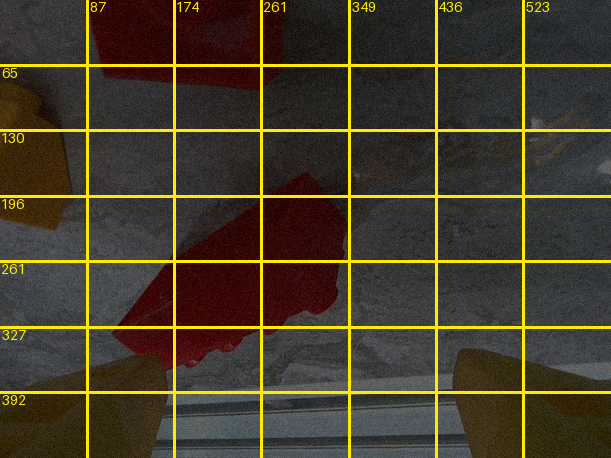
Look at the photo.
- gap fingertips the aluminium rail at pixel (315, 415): 8 centimetres.
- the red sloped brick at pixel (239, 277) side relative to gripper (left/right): Left.
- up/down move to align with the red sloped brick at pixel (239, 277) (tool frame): 3 centimetres up.
